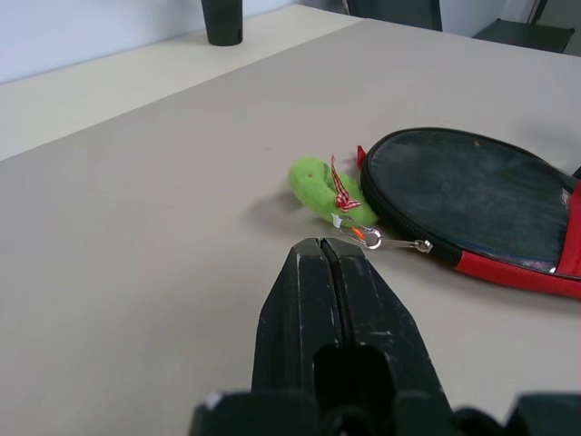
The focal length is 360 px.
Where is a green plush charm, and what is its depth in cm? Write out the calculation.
Position in the image: (329, 193)
Edge pixels: (298, 159), (358, 222)
Size in the image = √((358 − 298)² + (222 − 159)²) = 87 px
Real size ≈ 6.5 cm
Distance = focal length × real size / size in the image = 360 × 6.5 / 87 = 26.9 cm
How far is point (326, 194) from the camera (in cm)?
25.0
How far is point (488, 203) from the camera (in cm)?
24.8
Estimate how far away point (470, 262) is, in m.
0.225
